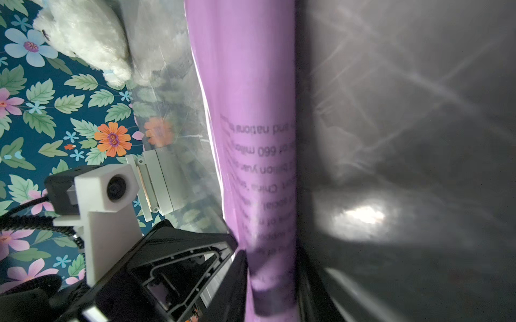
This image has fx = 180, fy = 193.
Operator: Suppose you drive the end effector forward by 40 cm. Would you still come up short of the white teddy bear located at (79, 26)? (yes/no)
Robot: no
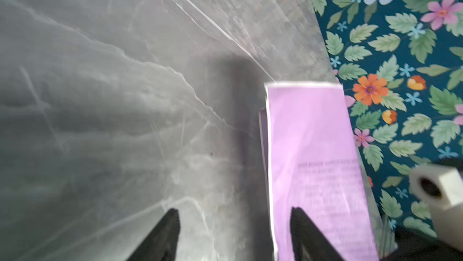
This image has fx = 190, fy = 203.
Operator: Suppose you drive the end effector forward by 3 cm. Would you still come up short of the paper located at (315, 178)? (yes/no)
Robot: yes
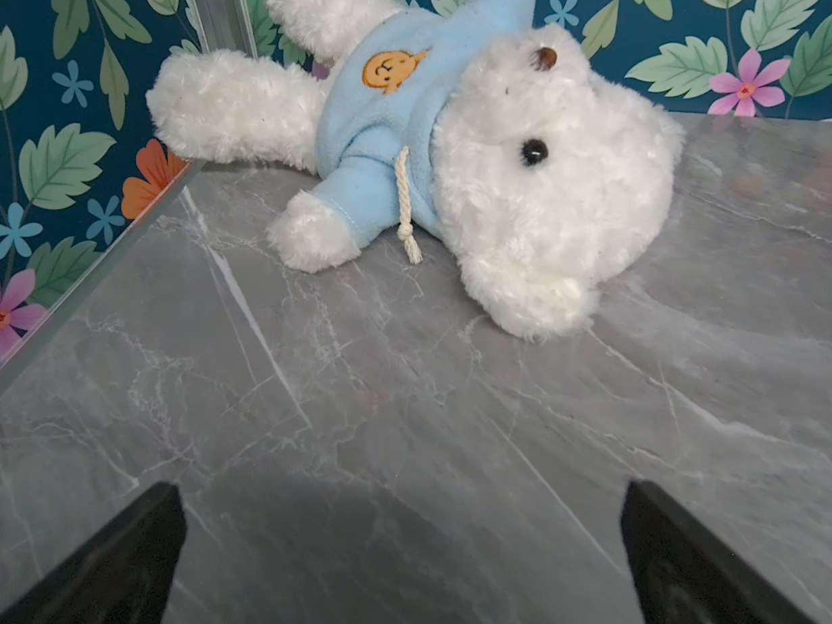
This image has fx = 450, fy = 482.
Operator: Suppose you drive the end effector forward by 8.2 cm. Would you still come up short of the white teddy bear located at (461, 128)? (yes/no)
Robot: yes
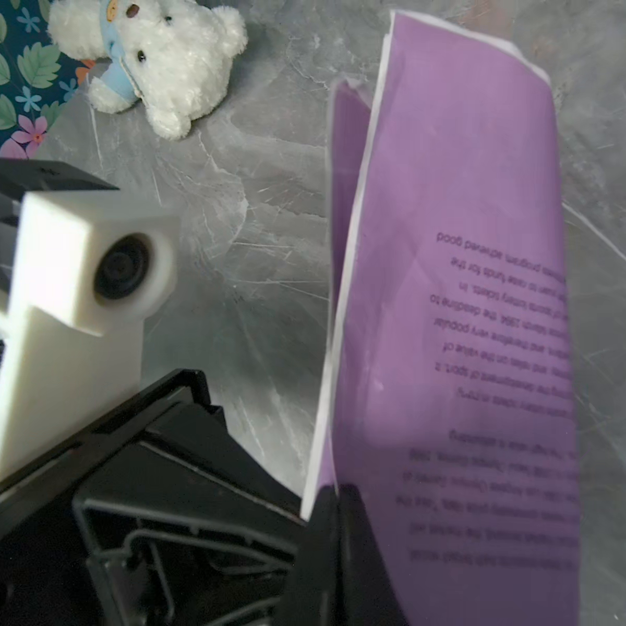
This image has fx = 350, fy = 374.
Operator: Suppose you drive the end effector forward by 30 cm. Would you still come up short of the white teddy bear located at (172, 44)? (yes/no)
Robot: yes
